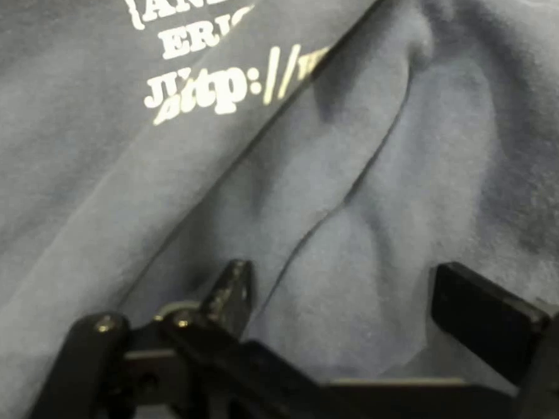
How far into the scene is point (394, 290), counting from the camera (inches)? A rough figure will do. 6 in
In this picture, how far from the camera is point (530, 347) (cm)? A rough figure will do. 10 cm
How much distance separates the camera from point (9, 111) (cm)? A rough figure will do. 16 cm
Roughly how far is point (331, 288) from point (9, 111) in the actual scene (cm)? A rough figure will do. 13 cm
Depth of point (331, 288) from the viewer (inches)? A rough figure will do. 6 in
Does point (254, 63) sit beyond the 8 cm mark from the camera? Yes
